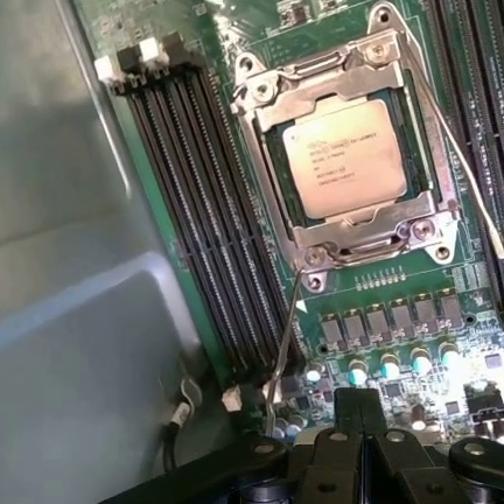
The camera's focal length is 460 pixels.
(1) I'd like to know the width of the cpu.
Solution: 4.3 cm
(2) What's the length of the vector from the thin socket lever at pixel column 463, row 161 to the green motherboard at pixel column 417, row 313?
Solution: 6.7 cm
